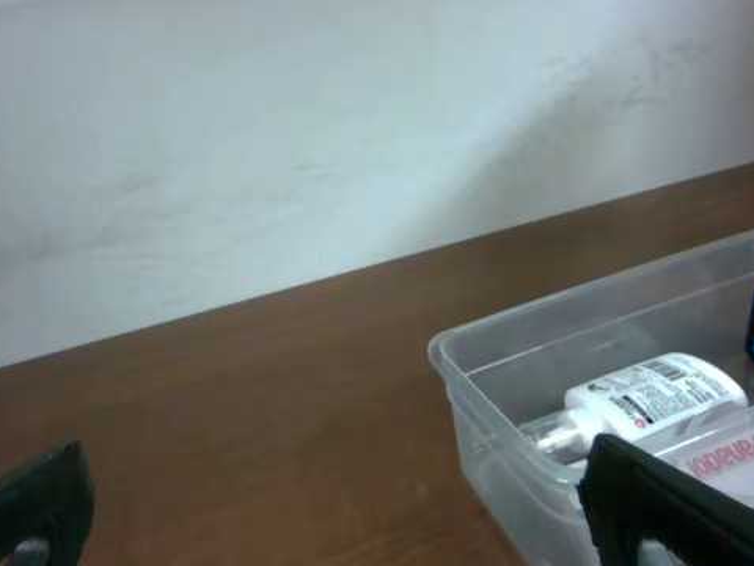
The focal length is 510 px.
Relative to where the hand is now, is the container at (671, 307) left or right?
Should be right.
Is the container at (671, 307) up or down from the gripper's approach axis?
Shift down.
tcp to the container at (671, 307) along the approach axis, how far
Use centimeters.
Looks like 25.8 centimeters.
